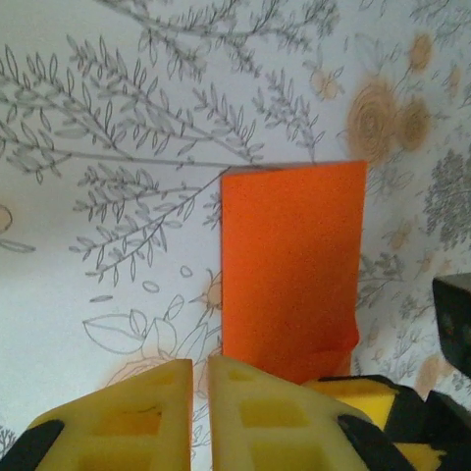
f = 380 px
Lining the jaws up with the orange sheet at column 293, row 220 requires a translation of 4.4 cm right and 0.2 cm up.
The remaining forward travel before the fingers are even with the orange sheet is 9.1 cm.
